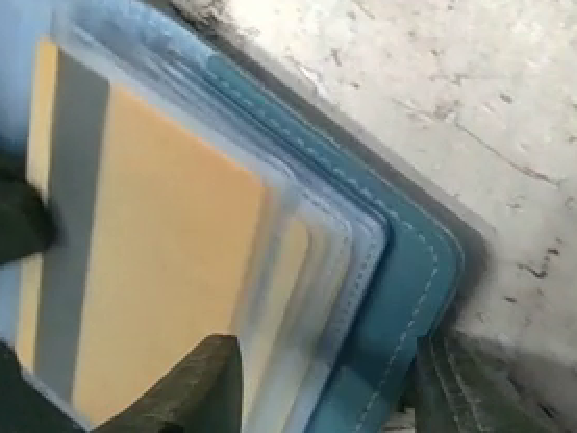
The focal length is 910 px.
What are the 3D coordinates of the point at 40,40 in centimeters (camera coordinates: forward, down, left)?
(17.3, -3.2, 4.5)

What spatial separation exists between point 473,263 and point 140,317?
7.3 cm

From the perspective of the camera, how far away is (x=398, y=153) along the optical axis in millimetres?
145

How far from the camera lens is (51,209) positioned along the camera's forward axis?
18.8 centimetres

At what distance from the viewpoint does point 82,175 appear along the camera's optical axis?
0.585ft

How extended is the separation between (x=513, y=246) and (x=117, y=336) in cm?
9.0

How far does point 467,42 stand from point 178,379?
0.06 m

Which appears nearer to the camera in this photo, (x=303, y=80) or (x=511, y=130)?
(x=511, y=130)

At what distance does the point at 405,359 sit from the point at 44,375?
0.323 feet

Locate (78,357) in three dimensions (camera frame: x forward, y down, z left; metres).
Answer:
(0.201, 0.031, 0.045)

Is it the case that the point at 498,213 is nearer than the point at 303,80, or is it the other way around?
the point at 498,213

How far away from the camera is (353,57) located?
14.6 cm

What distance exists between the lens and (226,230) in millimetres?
160

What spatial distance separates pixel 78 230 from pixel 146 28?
0.05 meters

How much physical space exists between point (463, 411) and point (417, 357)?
35mm

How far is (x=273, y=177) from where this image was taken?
0.492 feet

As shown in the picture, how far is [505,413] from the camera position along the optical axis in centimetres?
10.4

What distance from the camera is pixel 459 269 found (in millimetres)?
141

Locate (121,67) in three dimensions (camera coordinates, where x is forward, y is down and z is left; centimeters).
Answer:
(16.3, -2.6, 2.9)

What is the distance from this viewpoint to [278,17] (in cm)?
15.5
